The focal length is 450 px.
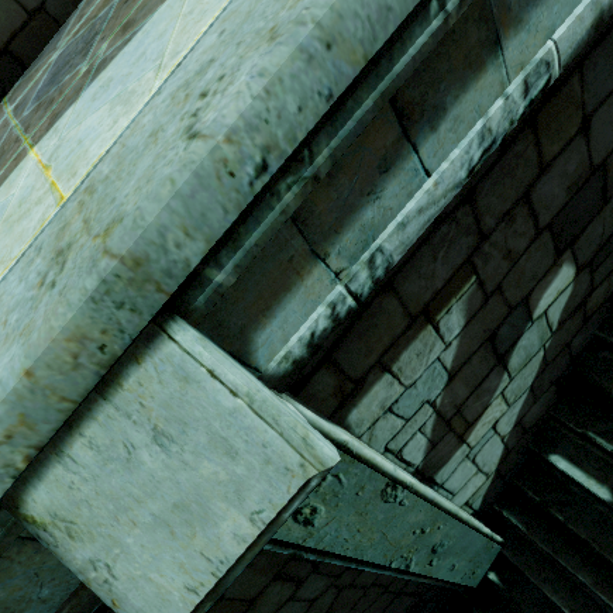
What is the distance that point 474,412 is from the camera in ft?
10.1

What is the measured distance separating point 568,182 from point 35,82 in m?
3.48

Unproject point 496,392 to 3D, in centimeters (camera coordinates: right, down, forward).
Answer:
(133, 62, 314)

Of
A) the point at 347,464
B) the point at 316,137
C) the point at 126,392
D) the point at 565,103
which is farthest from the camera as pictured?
the point at 565,103

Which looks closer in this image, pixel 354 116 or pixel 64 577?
pixel 354 116

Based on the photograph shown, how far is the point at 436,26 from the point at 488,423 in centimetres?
282

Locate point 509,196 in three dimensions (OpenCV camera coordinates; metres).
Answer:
(0.96, -0.50, 2.25)

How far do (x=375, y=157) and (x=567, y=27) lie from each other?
0.82 m

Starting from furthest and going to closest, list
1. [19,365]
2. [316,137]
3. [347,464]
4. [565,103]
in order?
[565,103] > [347,464] > [316,137] > [19,365]

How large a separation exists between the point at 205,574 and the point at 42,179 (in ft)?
5.59

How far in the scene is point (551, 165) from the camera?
92.2 inches

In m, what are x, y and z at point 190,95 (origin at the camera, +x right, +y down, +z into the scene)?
(-0.28, -0.50, 1.16)

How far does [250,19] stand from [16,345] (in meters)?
0.96

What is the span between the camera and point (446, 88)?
4.76 feet

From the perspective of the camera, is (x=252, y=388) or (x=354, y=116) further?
(x=354, y=116)

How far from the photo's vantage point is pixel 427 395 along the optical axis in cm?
264

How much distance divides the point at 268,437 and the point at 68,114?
6.52 ft

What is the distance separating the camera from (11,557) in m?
1.26

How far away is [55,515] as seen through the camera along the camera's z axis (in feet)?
3.45

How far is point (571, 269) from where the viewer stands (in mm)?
2909

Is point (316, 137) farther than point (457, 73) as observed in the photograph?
No

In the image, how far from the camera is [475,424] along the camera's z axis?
3197mm

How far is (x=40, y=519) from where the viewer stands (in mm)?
1054
